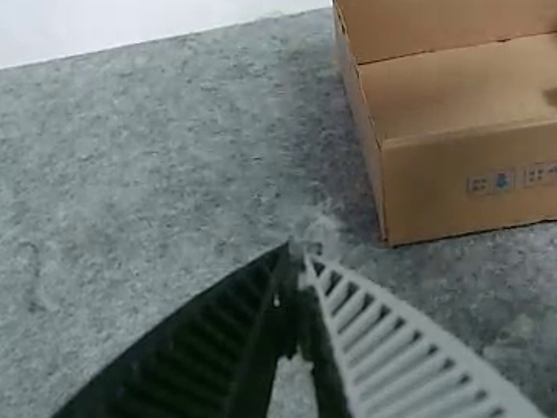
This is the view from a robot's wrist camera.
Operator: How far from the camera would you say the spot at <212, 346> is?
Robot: approx. 0.106m
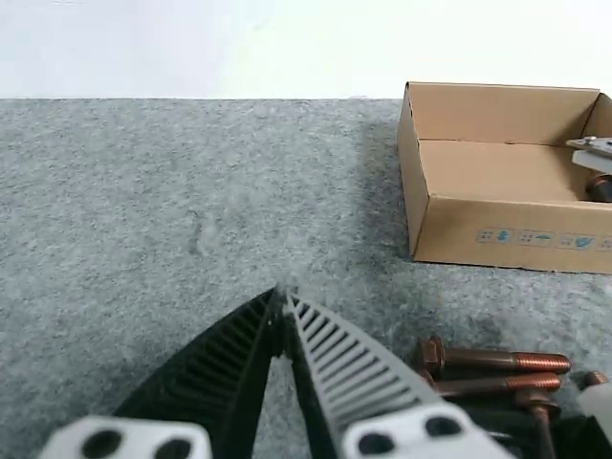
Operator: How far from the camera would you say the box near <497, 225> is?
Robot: approx. 0.238m
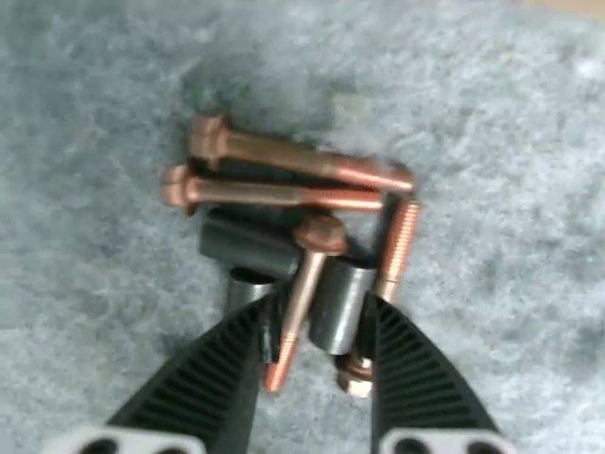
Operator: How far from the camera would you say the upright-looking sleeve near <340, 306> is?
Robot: approx. 0.148m
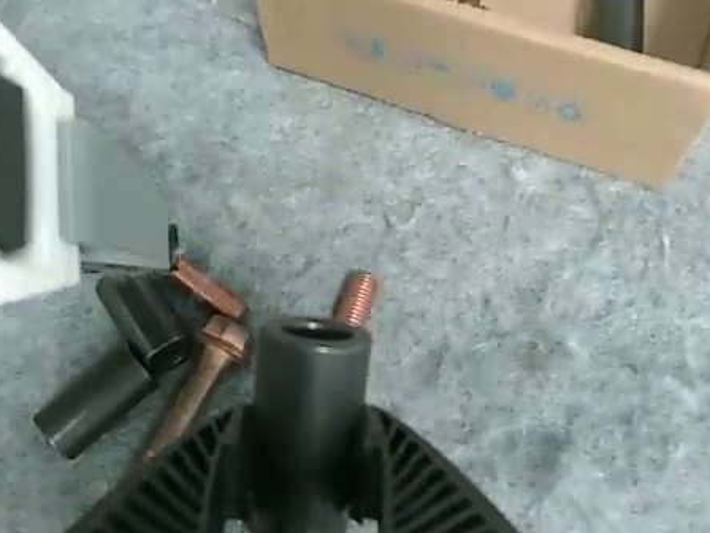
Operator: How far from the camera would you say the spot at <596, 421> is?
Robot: approx. 0.209m
